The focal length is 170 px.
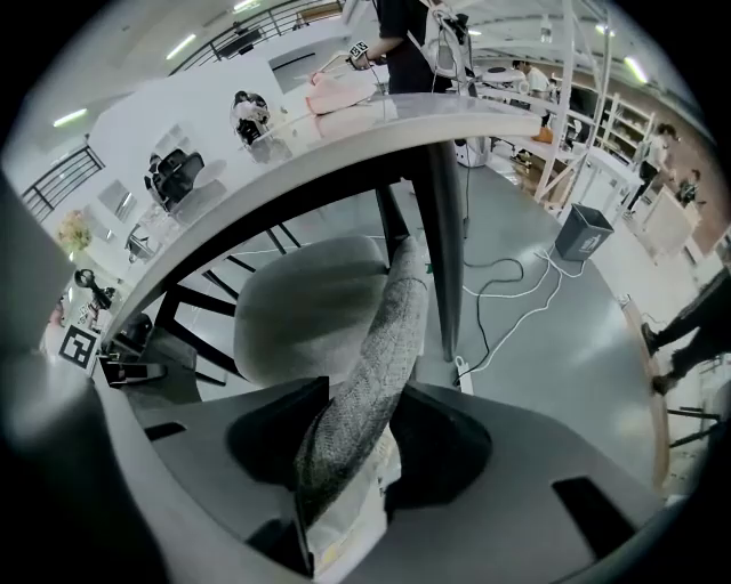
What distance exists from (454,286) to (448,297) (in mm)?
27

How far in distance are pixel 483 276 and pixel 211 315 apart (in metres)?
1.911

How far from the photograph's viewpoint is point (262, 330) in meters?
0.368

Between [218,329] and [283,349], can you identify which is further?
[218,329]

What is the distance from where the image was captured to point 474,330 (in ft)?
2.125

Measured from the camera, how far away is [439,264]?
208 millimetres

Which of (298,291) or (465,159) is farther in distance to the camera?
(465,159)

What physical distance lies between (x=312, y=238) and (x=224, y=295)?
888 mm

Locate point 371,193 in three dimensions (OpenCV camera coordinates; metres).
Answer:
(0.099, -0.891, 1.344)

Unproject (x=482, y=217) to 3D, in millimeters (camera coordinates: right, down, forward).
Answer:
(795, -520, 923)

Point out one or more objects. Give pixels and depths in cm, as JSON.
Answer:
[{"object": "rounded seat", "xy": [303, 302], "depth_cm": 37.0}]

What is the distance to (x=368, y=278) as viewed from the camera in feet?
1.174

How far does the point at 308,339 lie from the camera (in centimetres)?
33.7

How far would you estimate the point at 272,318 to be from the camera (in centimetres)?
37.3

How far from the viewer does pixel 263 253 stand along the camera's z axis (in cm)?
133.3

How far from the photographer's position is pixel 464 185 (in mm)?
1135

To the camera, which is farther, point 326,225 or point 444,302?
point 326,225

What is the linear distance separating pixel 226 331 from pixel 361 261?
1.204m
